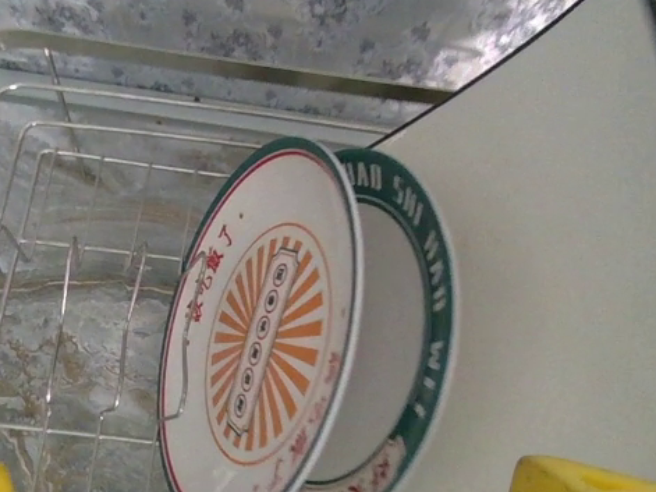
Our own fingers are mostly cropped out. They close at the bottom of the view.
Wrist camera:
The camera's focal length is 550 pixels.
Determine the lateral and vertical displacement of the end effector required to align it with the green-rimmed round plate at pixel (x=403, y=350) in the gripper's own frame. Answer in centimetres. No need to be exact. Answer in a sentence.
It's 6 centimetres to the right and 4 centimetres down in the gripper's frame.

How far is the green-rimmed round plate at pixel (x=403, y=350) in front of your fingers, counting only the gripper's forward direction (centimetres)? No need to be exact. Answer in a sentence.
Moving straight along its axis, the tool tip reaches the level of the green-rimmed round plate at pixel (x=403, y=350) after 11 centimetres.

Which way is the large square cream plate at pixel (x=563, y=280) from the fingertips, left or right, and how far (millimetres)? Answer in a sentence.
The TCP must translate sideways to align with the large square cream plate at pixel (x=563, y=280), by 98 millimetres to the right.

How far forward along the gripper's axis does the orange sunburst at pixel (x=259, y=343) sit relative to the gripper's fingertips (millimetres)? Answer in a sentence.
The fingertips would draw even with the orange sunburst at pixel (x=259, y=343) after a forward move of 145 millimetres.

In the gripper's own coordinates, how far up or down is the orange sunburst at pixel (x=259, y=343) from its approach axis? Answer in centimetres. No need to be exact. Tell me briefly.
It's 6 centimetres down in the gripper's frame.

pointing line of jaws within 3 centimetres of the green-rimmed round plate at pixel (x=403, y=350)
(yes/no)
No.

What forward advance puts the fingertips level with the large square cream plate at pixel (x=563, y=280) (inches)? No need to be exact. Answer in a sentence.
Along where the gripper points, the separation between its tips and the large square cream plate at pixel (x=563, y=280) is 3 inches.

